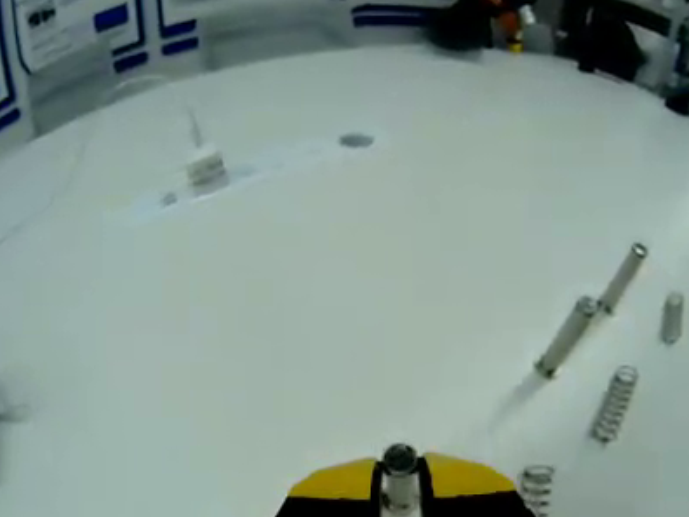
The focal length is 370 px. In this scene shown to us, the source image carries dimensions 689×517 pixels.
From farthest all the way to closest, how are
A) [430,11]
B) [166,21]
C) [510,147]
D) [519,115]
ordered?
[430,11], [166,21], [519,115], [510,147]

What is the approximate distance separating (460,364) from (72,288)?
0.988 feet

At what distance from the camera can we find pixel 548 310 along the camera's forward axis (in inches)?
8.65

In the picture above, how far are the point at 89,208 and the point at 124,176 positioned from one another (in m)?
0.063

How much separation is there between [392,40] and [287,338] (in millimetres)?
2406

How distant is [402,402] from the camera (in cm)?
17.8

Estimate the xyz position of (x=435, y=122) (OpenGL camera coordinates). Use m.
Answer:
(0.118, 0.184, -0.461)

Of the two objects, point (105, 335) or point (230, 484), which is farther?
point (105, 335)

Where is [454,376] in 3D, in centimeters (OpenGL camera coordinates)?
(6.0, -6.5, -18.8)

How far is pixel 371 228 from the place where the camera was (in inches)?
11.26

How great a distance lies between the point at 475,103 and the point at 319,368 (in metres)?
0.523

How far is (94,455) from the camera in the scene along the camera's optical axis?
150 millimetres

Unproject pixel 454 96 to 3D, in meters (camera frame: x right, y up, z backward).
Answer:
(0.180, 0.280, -0.568)

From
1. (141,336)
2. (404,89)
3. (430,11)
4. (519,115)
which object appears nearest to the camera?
(141,336)

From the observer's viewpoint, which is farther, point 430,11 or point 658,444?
point 430,11

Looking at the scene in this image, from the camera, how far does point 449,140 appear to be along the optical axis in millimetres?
418

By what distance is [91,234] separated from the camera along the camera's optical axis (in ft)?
0.980

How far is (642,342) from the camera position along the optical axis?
0.192 meters

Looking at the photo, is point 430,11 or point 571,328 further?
point 430,11

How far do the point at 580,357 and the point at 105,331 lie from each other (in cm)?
31.5

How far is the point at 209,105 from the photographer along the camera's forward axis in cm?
55.0

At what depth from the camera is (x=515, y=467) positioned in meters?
0.145

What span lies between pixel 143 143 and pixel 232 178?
8.56 inches
